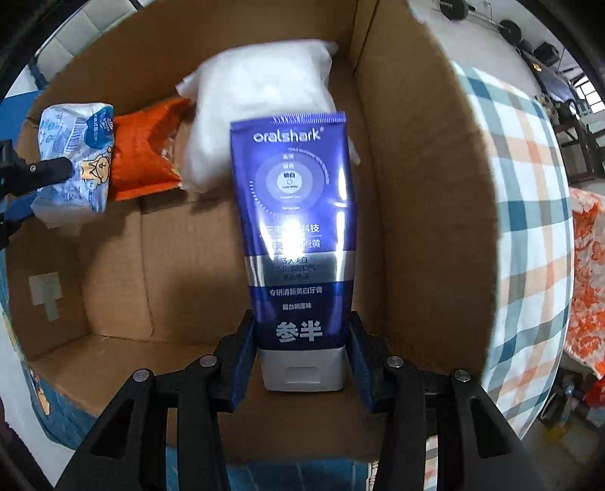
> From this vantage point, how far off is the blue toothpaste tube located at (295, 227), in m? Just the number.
0.093
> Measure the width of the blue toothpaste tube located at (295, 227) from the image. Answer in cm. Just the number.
4.7
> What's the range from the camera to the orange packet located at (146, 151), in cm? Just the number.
13.1
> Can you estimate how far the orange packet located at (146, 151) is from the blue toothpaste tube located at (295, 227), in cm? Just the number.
13.8
